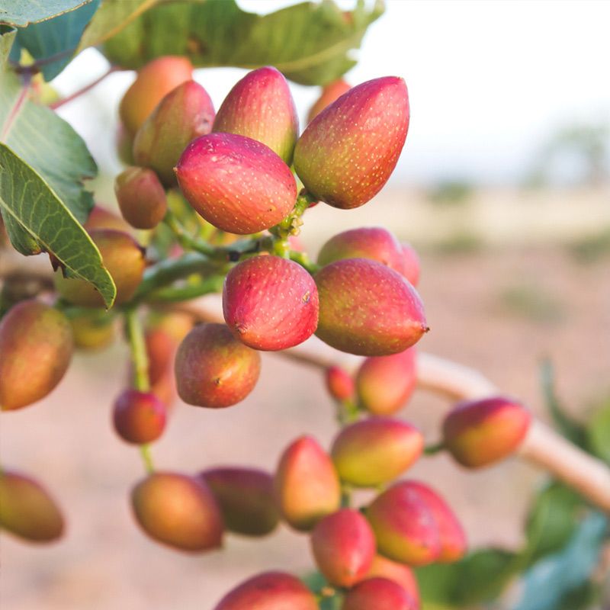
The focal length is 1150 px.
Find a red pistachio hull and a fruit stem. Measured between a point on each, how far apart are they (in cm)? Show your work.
Red pistachio hull: at (354, 143), depth ≈ 18.6 cm
Fruit stem: at (137, 350), depth ≈ 23.9 cm
Difference in the image plane ≈ 5.5 cm
Depth difference = 23.9 - 18.6 = 5.3 cm
Straight-line distance = sqrt(difference in the image plane^2 + depth difference^2) = sqrt(5.5^2 + 5.3^2) = 7.6 cm
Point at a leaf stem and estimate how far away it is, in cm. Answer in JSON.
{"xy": [83, 88], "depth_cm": 24.2}
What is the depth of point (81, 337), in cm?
27.7
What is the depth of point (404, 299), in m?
0.190
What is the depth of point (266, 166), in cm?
18.3
